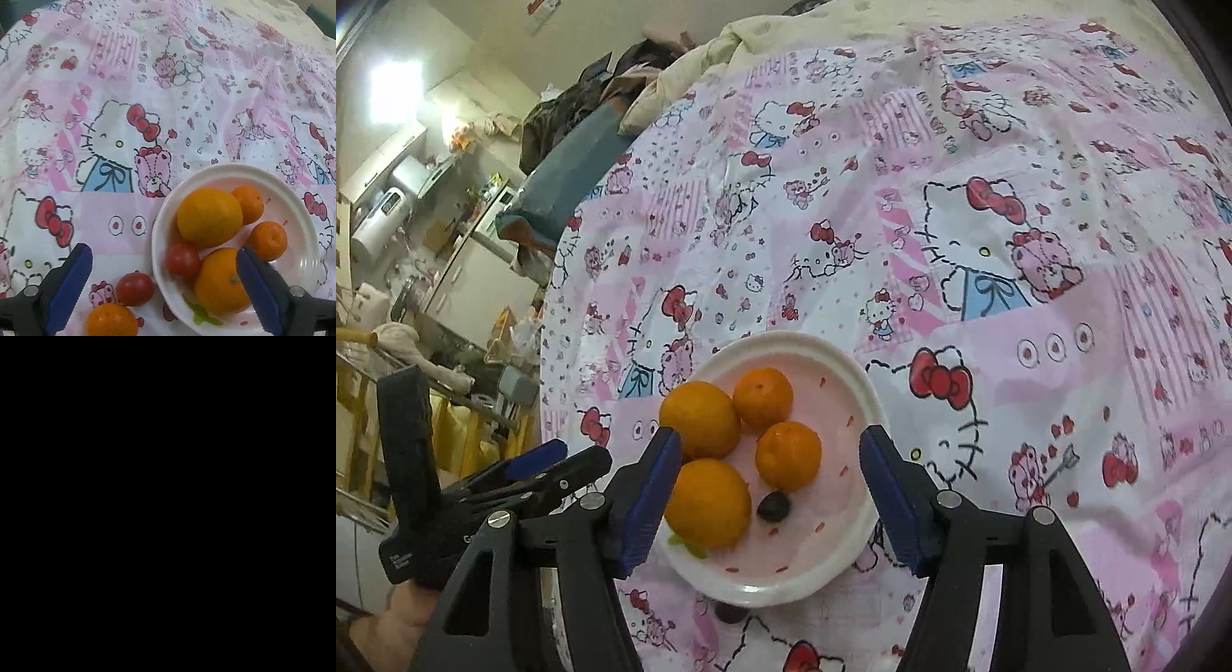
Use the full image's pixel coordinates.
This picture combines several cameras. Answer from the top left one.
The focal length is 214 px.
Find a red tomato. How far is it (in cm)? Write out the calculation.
Pixel: (182, 258)
Edge pixels: (165, 253), (200, 267)
Span in pixels = sqrt((200 - 165)**2 + (267 - 253)**2) = 38 px
Physical span ~ 3.2 cm
Distance from the camera = focal length * physical span / span in pixels = 214 * 3.2 / 38 = 18.0 cm
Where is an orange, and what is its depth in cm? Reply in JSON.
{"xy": [112, 325], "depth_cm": 13.9}
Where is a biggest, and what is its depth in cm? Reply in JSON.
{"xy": [210, 218], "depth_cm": 17.7}
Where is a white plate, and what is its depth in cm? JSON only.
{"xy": [306, 263], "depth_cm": 20.2}
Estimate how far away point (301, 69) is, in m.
0.404
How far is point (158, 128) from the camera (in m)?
0.255
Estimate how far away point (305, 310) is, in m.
0.056
